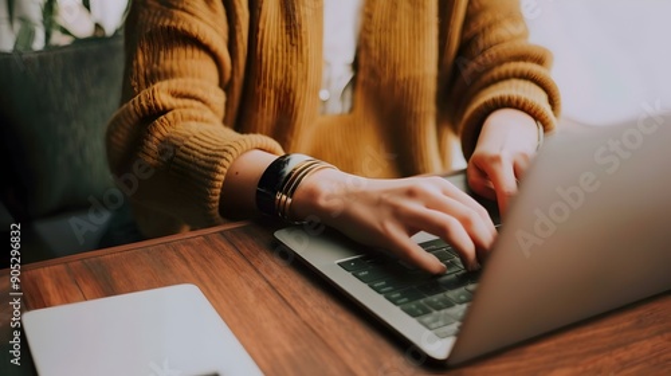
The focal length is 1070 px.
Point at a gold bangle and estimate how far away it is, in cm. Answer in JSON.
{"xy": [294, 184], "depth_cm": 85.9}
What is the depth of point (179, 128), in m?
0.97
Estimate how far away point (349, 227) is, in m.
0.81
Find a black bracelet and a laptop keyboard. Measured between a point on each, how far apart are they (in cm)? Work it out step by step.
Black bracelet: pixel (275, 181), depth ≈ 87.2 cm
Laptop keyboard: pixel (420, 286), depth ≈ 74.2 cm
Offset across the image ≈ 13.1 cm
Depth offset = 87.2 − 74.2 = 13.0 cm
Total distance = √(offset across the image² + depth offset²) = √(13.1² + 13.0²) = 18.5 cm
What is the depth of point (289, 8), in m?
1.15
